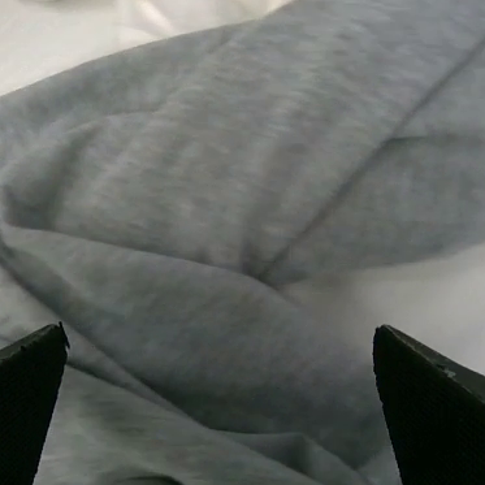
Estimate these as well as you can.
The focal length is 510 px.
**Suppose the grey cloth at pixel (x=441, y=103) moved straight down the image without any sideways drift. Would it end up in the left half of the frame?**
no

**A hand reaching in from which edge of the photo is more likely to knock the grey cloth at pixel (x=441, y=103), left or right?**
right

